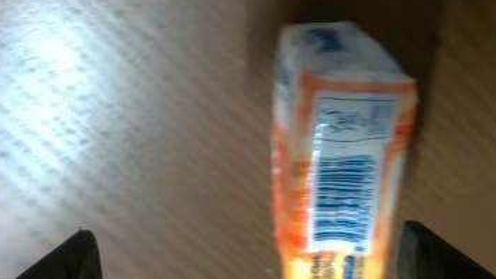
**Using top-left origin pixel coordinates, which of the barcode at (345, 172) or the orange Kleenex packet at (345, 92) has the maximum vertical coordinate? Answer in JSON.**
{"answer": "the barcode"}

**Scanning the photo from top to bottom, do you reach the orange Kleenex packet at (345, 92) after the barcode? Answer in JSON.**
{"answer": "no"}

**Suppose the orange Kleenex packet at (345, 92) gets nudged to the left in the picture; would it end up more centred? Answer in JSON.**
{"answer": "yes"}

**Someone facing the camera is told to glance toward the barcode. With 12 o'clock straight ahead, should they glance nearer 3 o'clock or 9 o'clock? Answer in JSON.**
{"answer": "9 o'clock"}

